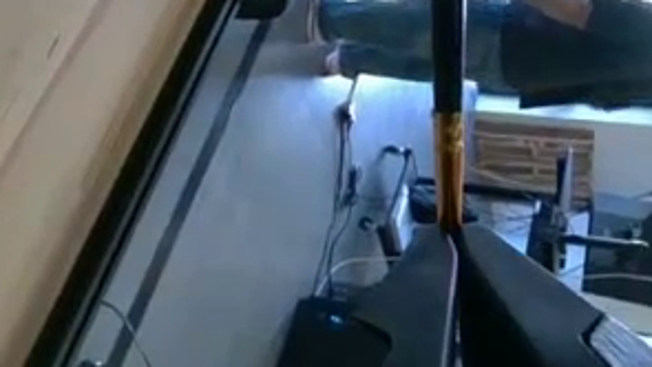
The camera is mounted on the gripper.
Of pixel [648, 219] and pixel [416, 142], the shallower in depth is pixel [648, 219].
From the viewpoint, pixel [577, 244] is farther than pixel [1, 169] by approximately 2.9 meters.
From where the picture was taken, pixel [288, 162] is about 2.8 meters away.
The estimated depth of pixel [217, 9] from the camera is 0.6 meters.
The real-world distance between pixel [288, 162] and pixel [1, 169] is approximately 2.4 meters.
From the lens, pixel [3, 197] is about 0.4 meters away.
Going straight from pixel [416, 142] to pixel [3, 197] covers 4.1 meters.
